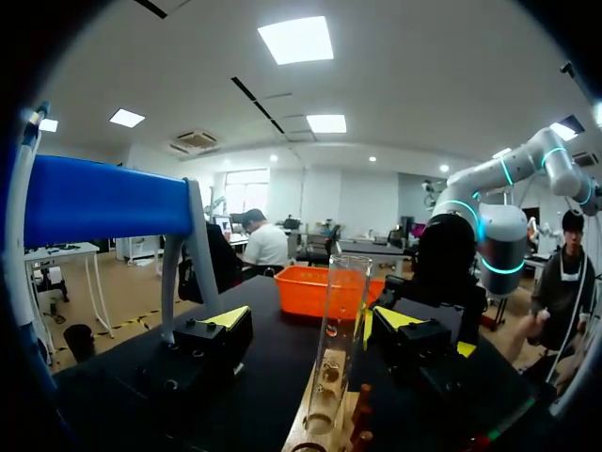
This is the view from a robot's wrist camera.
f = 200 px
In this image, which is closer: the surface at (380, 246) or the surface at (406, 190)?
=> The surface at (380, 246).
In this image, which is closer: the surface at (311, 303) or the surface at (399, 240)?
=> The surface at (311, 303).
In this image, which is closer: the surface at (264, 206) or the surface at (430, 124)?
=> The surface at (430, 124).
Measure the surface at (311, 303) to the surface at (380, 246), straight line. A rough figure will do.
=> ~7 ft.
